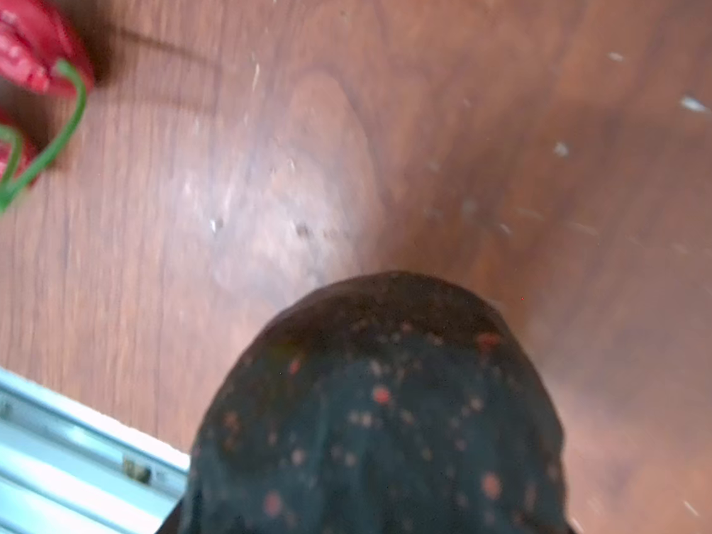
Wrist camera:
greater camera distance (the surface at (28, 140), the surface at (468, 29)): the surface at (28, 140)
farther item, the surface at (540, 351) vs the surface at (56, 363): the surface at (56, 363)
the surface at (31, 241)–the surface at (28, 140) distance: 3.4 centimetres
